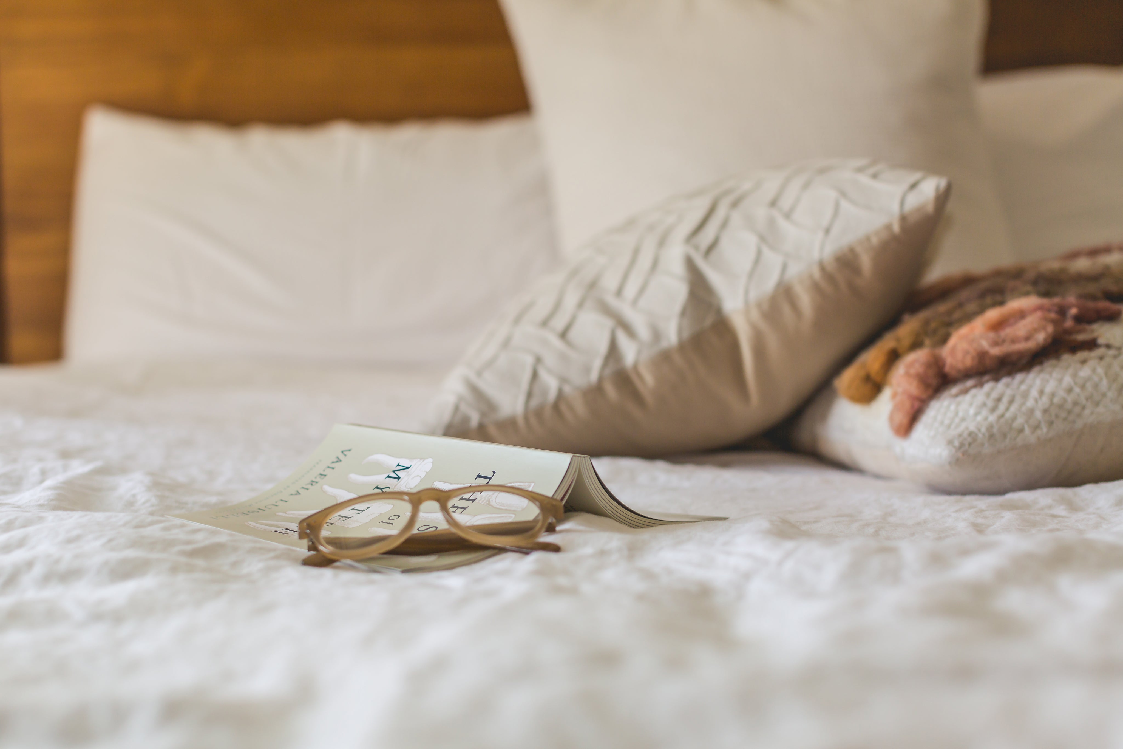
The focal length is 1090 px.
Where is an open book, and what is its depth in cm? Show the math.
Pixel: (410, 474)
Endpoints: (181, 514), (720, 519)
Apparent size = sqrt((720 - 181)**2 + (519 - 514)**2) = 539 px
Real size ~ 30.0 cm
Depth = focal length * real size / apparent size = 1090 * 30.0 / 539 = 60.7 cm
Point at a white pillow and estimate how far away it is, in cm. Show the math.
Pixel: (301, 238)
Endpoints: (75, 248), (550, 225)
Apparent size = sqrt((550 - 75)**2 + (248 - 225)**2) = 476 px
Real size ~ 61.6 cm
Depth = focal length * real size / apparent size = 1090 * 61.6 / 476 = 141.1 cm
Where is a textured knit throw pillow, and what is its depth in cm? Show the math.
Pixel: (698, 312)
Endpoints: (438, 429), (946, 200)
Apparent size = sqrt((946 - 438)**2 + (429 - 200)**2) = 557 px
Real size ~ 39.2 cm
Depth = focal length * real size / apparent size = 1090 * 39.2 / 557 = 76.7 cm
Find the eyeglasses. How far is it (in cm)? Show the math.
Pixel: (405, 516)
Endpoints: (300, 533), (560, 513)
Apparent size = sqrt((560 - 300)**2 + (533 - 513)**2) = 261 px
Real size ~ 13.2 cm
Depth = focal length * real size / apparent size = 1090 * 13.2 / 261 = 55.1 cm
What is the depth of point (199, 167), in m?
1.46
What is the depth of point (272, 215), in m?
1.42
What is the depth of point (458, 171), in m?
1.43
